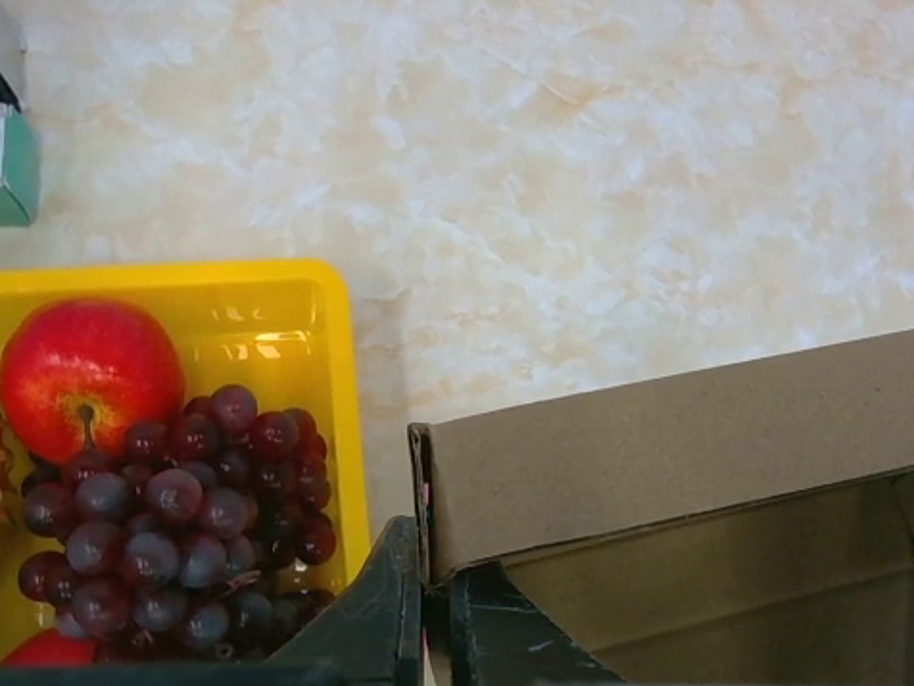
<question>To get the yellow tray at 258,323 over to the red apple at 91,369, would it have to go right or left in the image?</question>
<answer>Left.</answer>
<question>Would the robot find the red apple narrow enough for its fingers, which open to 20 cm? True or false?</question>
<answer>True.</answer>
